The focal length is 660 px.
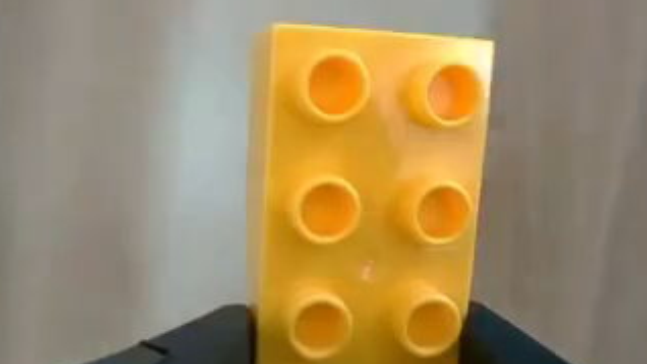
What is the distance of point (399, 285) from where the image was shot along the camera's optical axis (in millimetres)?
91

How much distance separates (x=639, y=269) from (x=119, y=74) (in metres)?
0.15

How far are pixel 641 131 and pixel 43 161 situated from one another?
0.17 metres

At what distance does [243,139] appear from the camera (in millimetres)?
186

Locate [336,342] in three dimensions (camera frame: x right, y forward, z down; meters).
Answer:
(0.002, 0.088, 0.022)

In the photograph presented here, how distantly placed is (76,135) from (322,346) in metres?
0.13

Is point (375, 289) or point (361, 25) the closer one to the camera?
point (375, 289)

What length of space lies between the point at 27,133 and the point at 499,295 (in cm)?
14.3

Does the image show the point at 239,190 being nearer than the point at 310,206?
No

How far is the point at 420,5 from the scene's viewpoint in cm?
18.3

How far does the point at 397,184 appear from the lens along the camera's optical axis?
0.09 metres

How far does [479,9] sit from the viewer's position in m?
0.18

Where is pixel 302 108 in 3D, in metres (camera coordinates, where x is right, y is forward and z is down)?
(-0.003, 0.085, -0.009)

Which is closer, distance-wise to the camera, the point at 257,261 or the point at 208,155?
the point at 257,261

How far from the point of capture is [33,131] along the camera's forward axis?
19.1 centimetres

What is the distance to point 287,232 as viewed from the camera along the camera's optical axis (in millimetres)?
89

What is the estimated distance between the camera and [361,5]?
18.5cm

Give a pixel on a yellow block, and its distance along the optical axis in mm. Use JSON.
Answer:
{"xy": [371, 240], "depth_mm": 90}
